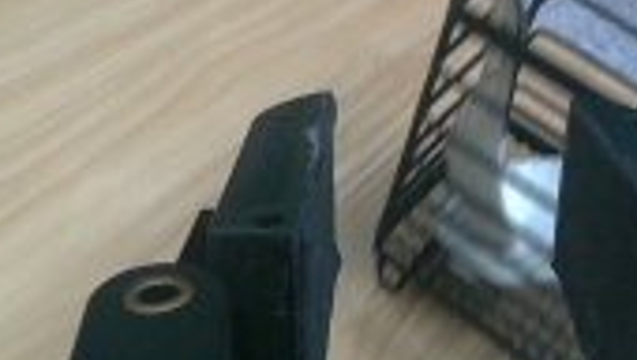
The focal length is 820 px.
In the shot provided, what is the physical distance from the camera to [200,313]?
70mm

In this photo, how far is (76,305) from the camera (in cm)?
26.8

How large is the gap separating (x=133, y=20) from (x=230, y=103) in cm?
6.1

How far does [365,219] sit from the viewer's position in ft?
0.99

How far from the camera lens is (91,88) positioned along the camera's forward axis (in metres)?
0.33

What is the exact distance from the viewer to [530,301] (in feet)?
0.79

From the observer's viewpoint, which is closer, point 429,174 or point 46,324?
point 46,324

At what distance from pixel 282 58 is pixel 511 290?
15.7cm

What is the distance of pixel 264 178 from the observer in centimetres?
8.6

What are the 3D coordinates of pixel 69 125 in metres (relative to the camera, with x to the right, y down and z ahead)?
(-0.093, -0.021, 0.312)

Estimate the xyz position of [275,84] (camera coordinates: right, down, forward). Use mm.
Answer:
(-17, -40, 340)

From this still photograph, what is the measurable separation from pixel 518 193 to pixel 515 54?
7.7cm

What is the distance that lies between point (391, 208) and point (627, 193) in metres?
0.17

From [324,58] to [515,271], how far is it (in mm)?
152

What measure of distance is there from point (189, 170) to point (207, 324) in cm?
24.2

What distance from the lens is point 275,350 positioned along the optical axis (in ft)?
0.26

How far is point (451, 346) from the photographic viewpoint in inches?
10.85

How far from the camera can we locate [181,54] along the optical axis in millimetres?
344

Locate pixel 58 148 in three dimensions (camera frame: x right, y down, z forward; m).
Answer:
(-0.095, -0.012, 0.305)
